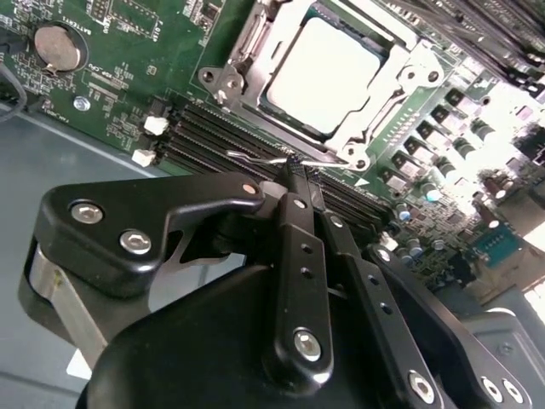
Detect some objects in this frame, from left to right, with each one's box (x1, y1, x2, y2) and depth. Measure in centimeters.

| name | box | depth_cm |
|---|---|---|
| green computer motherboard | [0, 0, 543, 285] | 16.1 |
| metal lever | [227, 151, 351, 169] | 18.8 |
| cylindrical capacitor | [395, 203, 411, 222] | 19.9 |
| cylindrical capacitor | [396, 248, 414, 267] | 22.1 |
| cylindrical capacitor | [406, 239, 423, 258] | 21.5 |
| cylindrical capacitor | [421, 181, 442, 202] | 18.9 |
| cylindrical capacitor | [433, 239, 445, 251] | 22.1 |
| cylindrical capacitor | [439, 162, 460, 183] | 18.2 |
| cylindrical capacitor | [456, 142, 476, 160] | 17.9 |
| cylindrical capacitor | [472, 123, 497, 143] | 17.0 |
| cylindrical capacitor | [473, 202, 500, 229] | 20.2 |
| cylindrical capacitor | [483, 177, 506, 199] | 18.6 |
| cylindrical capacitor | [502, 179, 514, 192] | 19.1 |

